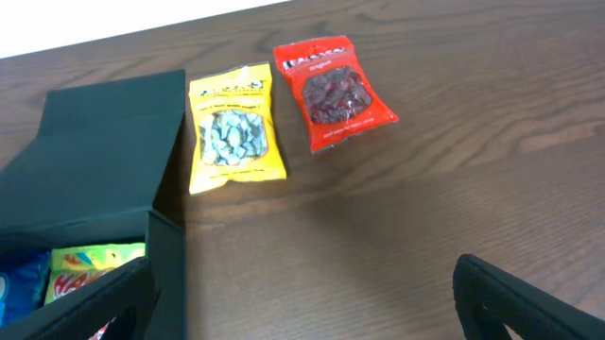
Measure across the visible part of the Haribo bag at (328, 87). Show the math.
Real span ≈ 9.4 cm
Opposite edges: (296, 100), (363, 73)
Span in the image = √((363 - 296)² + (100 - 73)²) = 72 px
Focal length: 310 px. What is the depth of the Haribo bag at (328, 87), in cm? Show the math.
Distance = focal length · real span / span in the image = 310 · 9.4 / 72 = 40.5 cm
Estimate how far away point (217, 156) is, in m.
0.36
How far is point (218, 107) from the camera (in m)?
0.38
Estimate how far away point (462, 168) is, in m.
0.36
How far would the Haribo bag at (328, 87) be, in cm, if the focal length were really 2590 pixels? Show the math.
Distance = focal length · real span / span in the image = 2590 · 9.4 / 72 = 338.1 cm
